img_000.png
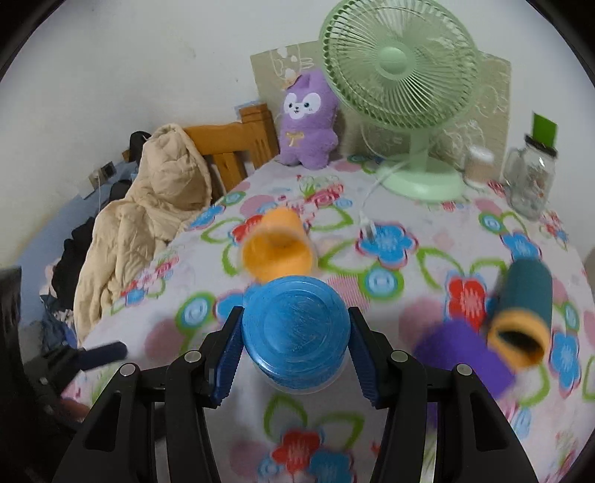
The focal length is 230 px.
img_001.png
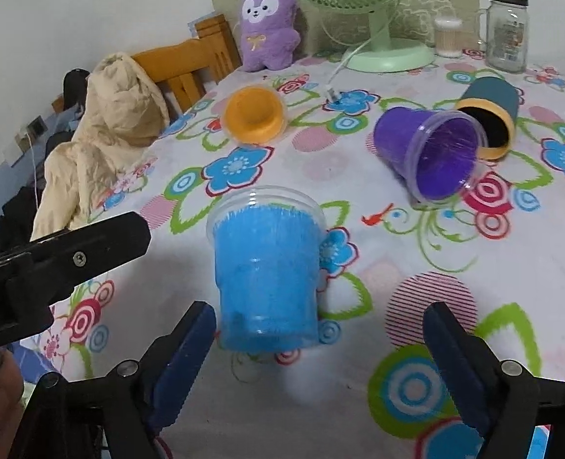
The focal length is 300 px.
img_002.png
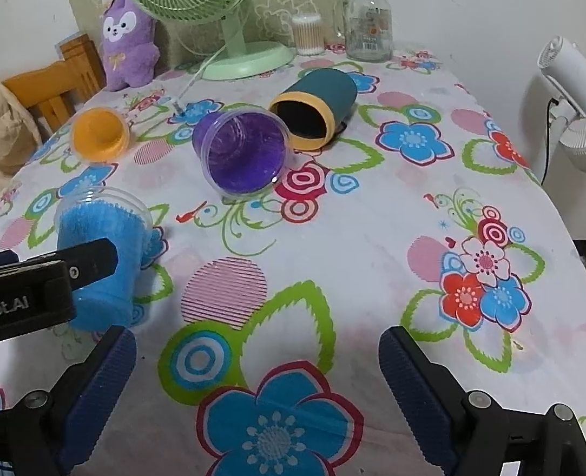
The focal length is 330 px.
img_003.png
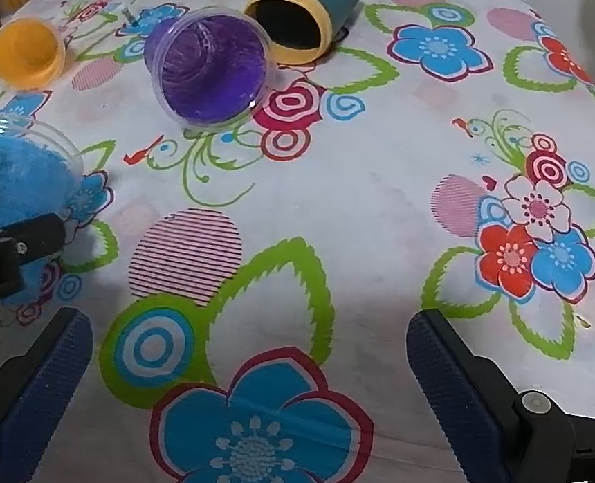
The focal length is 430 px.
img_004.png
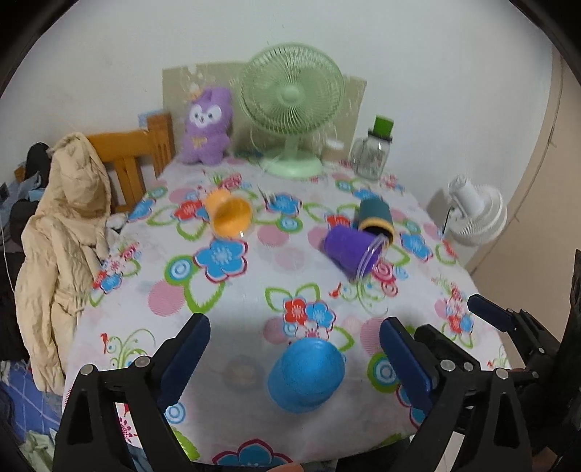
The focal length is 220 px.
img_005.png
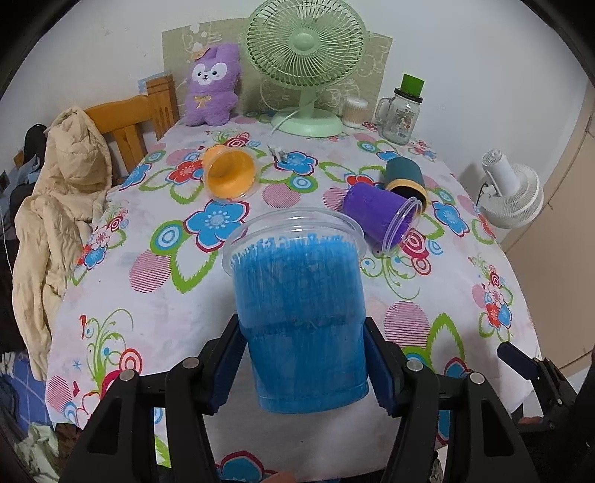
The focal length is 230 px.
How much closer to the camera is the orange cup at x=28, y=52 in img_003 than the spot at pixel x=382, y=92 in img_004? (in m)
0.180 m
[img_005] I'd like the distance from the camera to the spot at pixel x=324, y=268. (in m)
approximately 0.088 m
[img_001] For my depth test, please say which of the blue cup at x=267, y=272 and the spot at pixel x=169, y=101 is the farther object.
the spot at pixel x=169, y=101
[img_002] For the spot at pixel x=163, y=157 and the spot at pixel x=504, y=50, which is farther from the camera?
the spot at pixel x=504, y=50
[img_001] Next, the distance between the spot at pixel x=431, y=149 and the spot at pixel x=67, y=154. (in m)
approximately 0.743 m
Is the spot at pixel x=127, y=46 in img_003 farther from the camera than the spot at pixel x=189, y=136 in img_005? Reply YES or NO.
NO
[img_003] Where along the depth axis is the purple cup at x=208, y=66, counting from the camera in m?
approximately 0.277 m
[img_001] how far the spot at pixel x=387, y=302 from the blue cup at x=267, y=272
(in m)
approximately 0.083 m
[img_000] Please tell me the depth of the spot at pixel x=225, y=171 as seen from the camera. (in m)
approximately 0.677 m
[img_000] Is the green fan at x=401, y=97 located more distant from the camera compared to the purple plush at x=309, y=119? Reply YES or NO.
NO
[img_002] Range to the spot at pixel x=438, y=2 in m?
approximately 0.501 m
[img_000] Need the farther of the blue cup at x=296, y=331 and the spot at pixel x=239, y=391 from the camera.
the spot at pixel x=239, y=391
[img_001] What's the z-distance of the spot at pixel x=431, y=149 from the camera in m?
approximately 0.236 m
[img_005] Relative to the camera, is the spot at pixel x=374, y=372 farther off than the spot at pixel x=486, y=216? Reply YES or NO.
NO
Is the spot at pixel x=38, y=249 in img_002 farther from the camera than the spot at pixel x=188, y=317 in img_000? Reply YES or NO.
YES
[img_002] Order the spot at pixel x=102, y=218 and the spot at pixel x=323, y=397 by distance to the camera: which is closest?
the spot at pixel x=323, y=397
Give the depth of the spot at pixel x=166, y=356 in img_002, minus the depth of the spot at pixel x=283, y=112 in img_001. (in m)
-0.148 m
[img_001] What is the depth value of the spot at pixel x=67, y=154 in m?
approximately 0.577 m
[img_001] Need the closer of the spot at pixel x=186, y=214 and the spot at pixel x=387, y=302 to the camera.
the spot at pixel x=387, y=302
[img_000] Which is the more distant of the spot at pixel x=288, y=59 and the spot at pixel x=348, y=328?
the spot at pixel x=288, y=59
